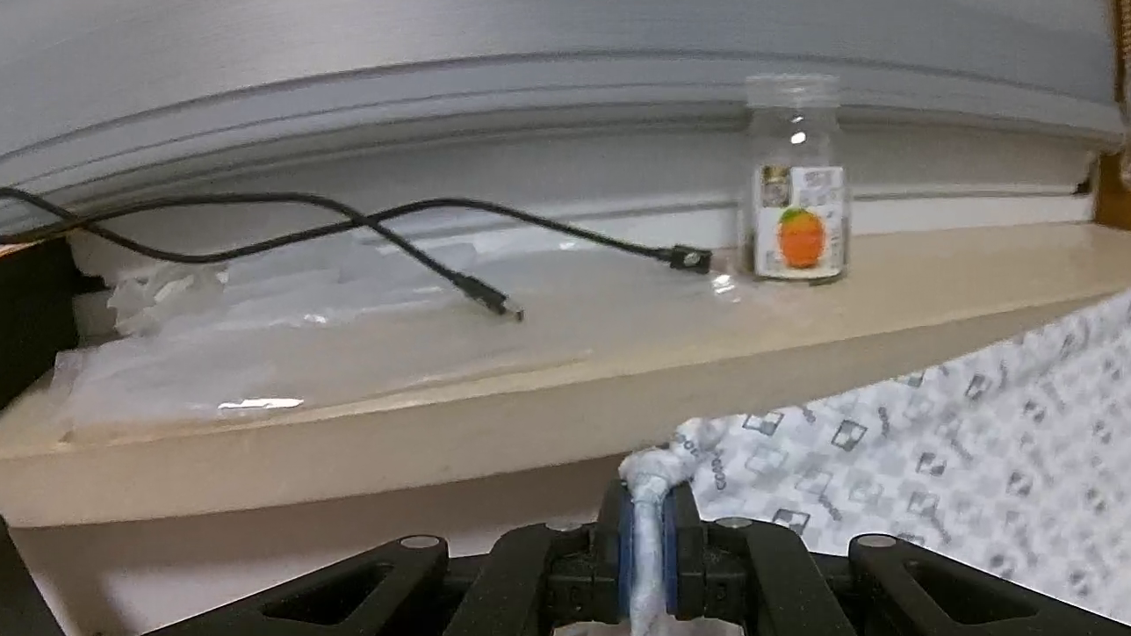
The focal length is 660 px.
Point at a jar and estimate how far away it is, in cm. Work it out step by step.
Pixel: (797, 205)
Edge pixels: (749, 178), (846, 178)
Apparent span = 846 - 749 = 97 px
Real span ≈ 4.0 cm
Distance from the camera = focal length × real span / apparent span = 660 × 4.0 / 97 = 27.2 cm
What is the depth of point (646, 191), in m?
0.298
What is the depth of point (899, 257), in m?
0.317
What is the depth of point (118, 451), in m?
0.149
